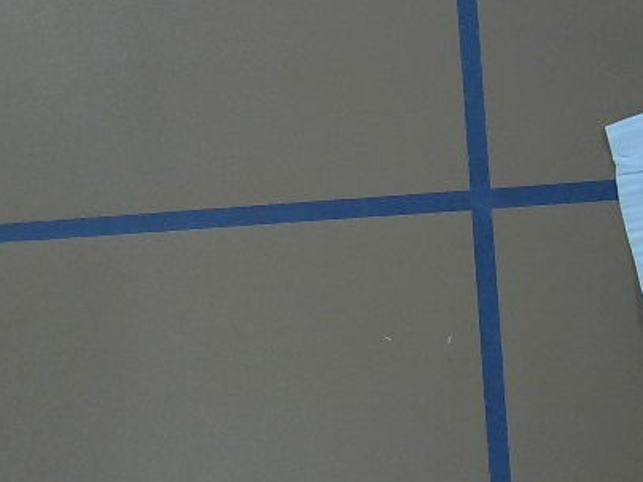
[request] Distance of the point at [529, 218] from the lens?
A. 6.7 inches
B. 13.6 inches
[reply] B
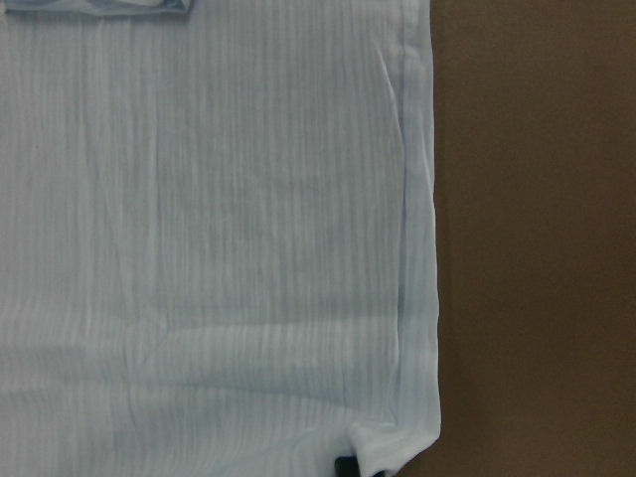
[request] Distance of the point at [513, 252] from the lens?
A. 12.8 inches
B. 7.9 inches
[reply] B
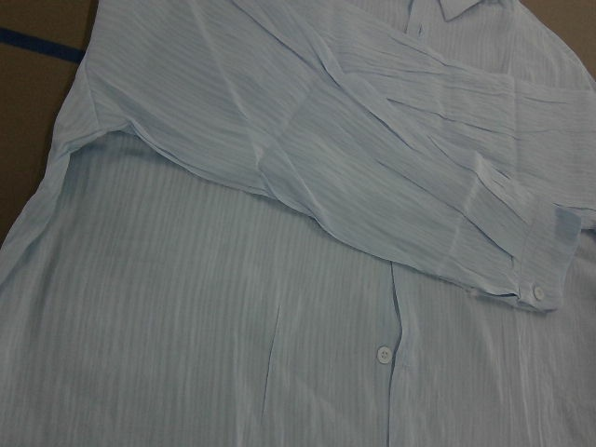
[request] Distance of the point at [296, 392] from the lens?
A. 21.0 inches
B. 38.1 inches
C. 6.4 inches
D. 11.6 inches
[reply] D
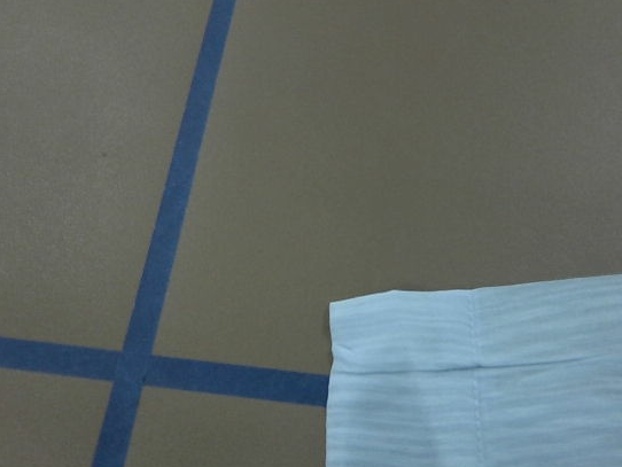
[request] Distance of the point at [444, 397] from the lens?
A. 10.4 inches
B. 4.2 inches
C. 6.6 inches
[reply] C
